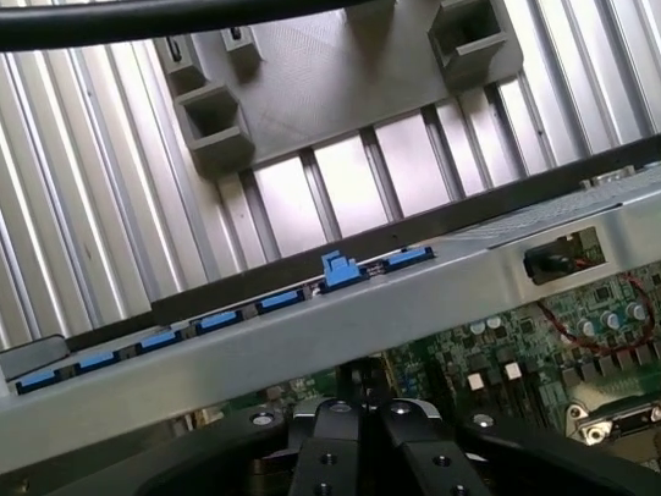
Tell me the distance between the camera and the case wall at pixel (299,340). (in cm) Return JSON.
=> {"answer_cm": 12.4}
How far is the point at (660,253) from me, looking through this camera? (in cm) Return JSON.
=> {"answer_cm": 12.1}
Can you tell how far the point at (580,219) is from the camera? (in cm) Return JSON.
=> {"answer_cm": 12.3}
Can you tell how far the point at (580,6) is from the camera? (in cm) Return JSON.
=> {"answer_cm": 29.2}
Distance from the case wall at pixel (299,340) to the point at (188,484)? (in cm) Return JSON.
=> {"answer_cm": 4.4}
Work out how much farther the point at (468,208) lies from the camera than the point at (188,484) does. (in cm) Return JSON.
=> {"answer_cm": 18.7}
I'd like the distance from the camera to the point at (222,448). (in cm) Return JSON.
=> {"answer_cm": 9.5}
